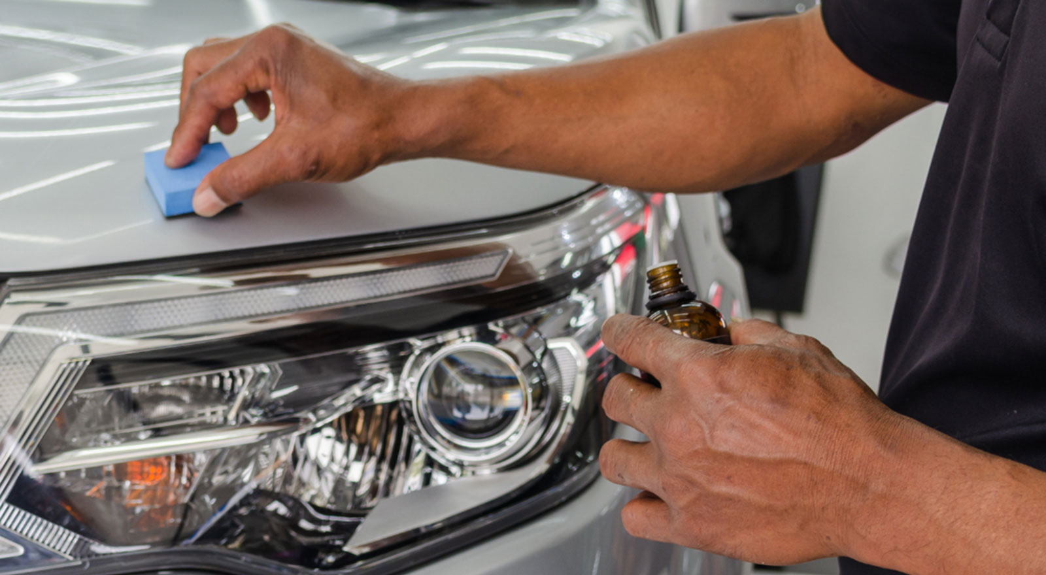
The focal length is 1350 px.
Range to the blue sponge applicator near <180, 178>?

82.0 centimetres

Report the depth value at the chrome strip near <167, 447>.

78.0 centimetres

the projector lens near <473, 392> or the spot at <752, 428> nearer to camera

the spot at <752, 428>

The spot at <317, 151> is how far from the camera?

84.7 centimetres

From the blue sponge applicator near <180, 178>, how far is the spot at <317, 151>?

8.6 centimetres

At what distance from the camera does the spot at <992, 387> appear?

74.8 centimetres

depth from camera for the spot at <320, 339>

80.2 centimetres

